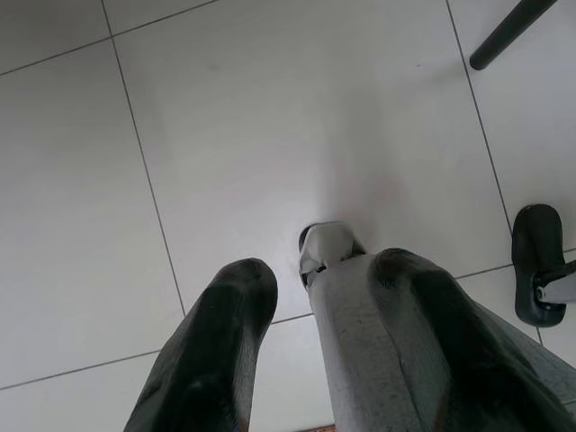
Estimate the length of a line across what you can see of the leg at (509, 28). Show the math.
Physical size: about 3.1 cm
Endpoints: (502, 21), (517, 37)
Size in pixels = sqrt((517 - 502)^2 + (37 - 21)^2) = 22 px
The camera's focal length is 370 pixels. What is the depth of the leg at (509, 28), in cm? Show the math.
Distance from the camera = focal length * physical size / size in pixels = 370 * 3.1 / 22 = 52.1 cm
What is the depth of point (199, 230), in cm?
63.3
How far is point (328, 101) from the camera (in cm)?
60.6
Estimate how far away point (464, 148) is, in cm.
59.6
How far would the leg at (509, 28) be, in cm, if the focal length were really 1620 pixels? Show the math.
Distance from the camera = focal length * physical size / size in pixels = 1620 * 3.1 / 22 = 228.3 cm
